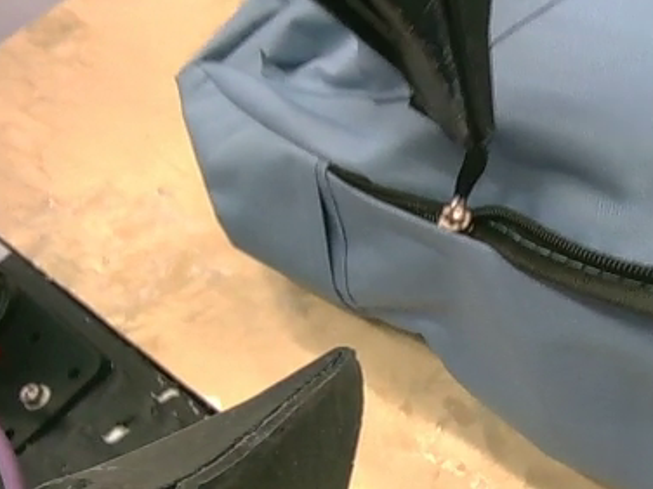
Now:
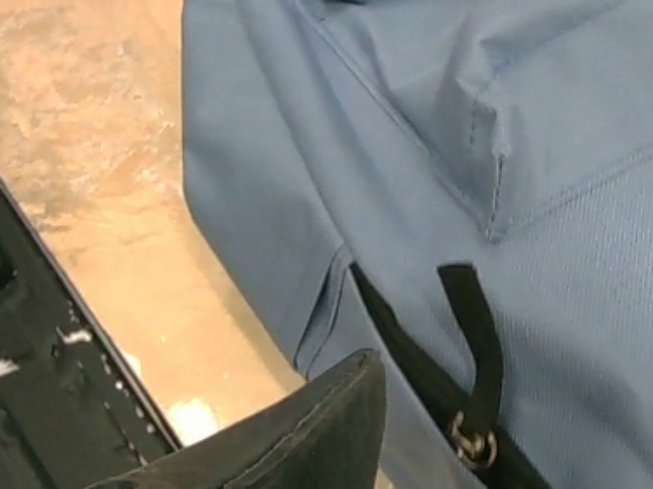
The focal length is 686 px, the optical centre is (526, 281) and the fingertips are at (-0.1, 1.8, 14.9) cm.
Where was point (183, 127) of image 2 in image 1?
[205, 179]
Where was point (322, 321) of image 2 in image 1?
[335, 234]
